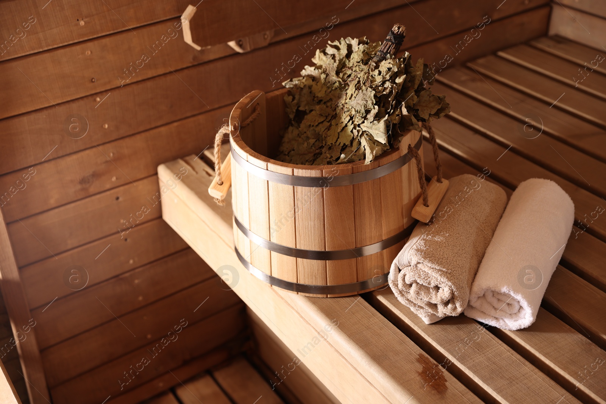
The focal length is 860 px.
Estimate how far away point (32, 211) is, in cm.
188.4
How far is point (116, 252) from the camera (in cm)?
207.9
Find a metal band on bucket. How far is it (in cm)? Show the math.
Pixel: (324, 180)
Edges: (242, 167), (411, 158)
Span in pixels = √((411 - 242)² + (167 - 158)²) = 169 px
Physical span ≈ 28.9 cm
Depth = focal length × physical span / span in pixels = 860 × 28.9 / 169 = 147.1 cm
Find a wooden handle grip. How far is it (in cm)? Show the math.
Pixel: (225, 178)
Edges: (216, 198), (231, 152)
Span in pixels = √((231 - 216)² + (198 - 152)²) = 48 px
Physical span ≈ 9.4 cm
Depth = focal length × physical span / span in pixels = 860 × 9.4 / 48 = 168.4 cm
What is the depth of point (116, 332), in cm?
219.9
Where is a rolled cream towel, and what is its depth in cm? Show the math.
Pixel: (522, 255)
Edges: (491, 325), (553, 181)
Span in pixels = √((553 - 491)² + (325 - 181)²) = 157 px
Physical span ≈ 27.8 cm
Depth = focal length × physical span / span in pixels = 860 × 27.8 / 157 = 152.3 cm
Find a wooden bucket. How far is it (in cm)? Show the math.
Pixel: (315, 209)
Edges: (231, 154), (393, 258)
Span in pixels = √((393 - 231)² + (258 - 154)²) = 193 px
Physical span ≈ 34.1 cm
Depth = focal length × physical span / span in pixels = 860 × 34.1 / 193 = 151.9 cm
